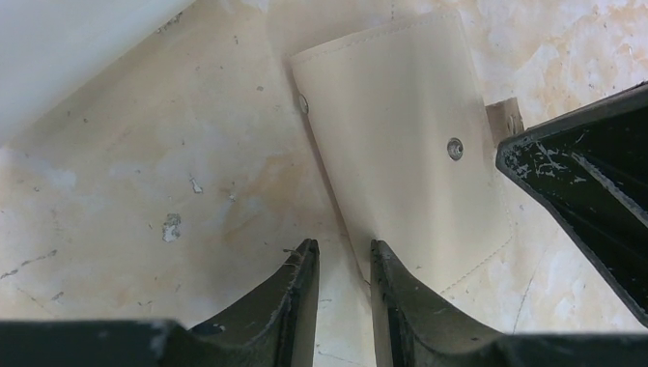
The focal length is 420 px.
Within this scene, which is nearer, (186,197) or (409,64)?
(186,197)

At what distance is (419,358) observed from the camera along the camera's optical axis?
6.0cm

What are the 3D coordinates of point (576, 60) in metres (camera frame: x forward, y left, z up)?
(0.230, -0.143, 0.070)

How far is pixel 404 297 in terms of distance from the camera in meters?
0.094

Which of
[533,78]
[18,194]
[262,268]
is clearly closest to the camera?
[18,194]

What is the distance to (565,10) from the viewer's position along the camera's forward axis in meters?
0.226

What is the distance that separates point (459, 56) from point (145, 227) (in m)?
0.134

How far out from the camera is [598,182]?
0.381ft

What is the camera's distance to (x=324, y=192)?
15.7 centimetres

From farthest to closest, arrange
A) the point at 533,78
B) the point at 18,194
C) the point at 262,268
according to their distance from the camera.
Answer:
the point at 533,78, the point at 262,268, the point at 18,194

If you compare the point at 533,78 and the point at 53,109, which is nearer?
the point at 53,109

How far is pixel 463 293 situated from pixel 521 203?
0.058m

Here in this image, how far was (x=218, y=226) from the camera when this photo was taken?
13.9 centimetres

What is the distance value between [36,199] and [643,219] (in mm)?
165

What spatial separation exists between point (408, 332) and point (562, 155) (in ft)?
0.283

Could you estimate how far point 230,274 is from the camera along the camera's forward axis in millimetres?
140

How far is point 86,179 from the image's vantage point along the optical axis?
12.3 cm

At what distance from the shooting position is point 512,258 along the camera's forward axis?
0.203m

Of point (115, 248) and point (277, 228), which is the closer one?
point (115, 248)

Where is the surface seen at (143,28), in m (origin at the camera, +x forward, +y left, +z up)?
(0.106, 0.044, 0.038)

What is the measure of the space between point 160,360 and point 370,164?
12.2 centimetres

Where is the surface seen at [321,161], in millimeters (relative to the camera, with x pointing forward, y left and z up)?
(157, 1, 8)
